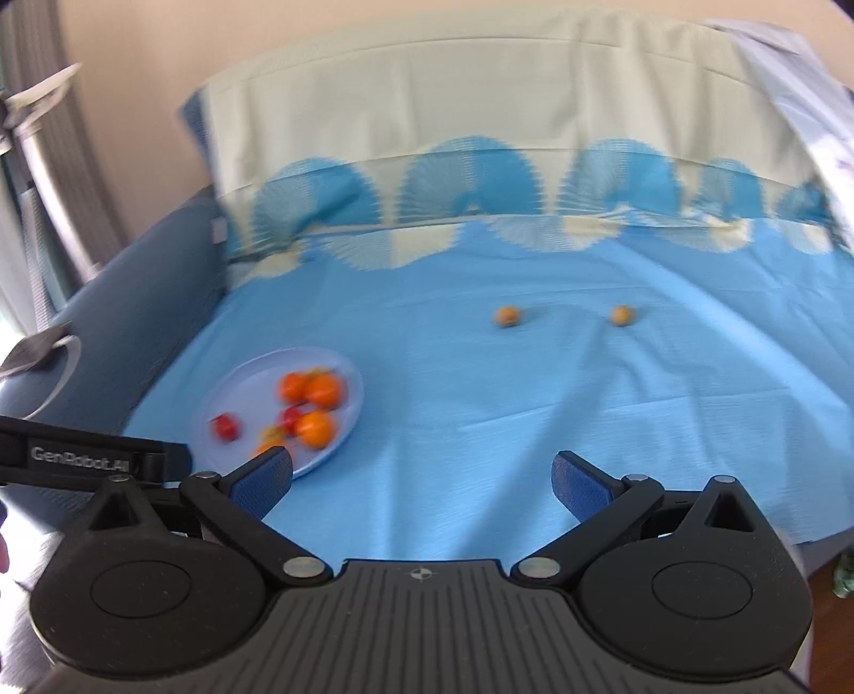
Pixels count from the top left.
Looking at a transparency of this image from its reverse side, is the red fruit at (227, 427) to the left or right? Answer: Right
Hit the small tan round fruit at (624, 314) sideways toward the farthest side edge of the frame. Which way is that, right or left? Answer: Left
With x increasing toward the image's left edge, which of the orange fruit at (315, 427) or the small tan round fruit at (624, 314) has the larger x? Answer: The orange fruit
